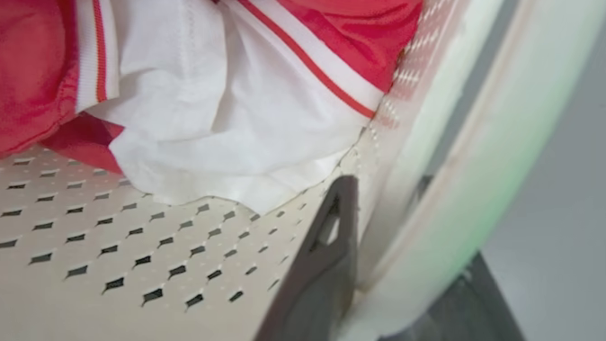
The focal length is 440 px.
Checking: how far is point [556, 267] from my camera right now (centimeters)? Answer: 32.7 cm
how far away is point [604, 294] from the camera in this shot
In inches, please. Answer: 12.5 in
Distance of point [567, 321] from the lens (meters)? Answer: 0.327 m
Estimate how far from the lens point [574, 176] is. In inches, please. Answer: 12.4 in
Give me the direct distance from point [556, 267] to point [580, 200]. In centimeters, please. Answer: 5.8 cm
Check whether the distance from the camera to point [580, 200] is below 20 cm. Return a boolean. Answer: False
